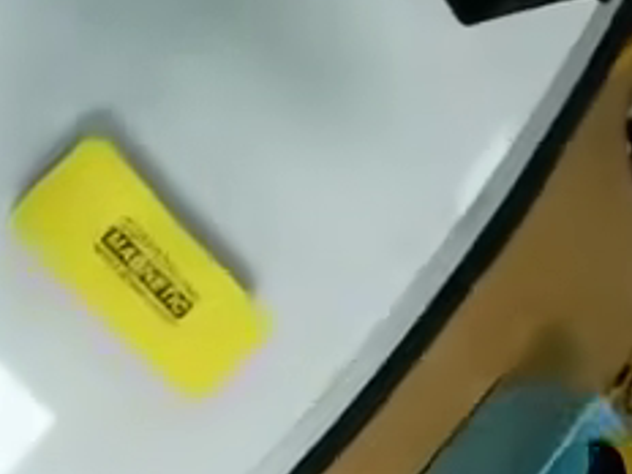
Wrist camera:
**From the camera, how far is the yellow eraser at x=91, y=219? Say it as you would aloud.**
Two hundred ten millimetres.

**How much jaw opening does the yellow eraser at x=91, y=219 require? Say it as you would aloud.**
Forty-eight millimetres.

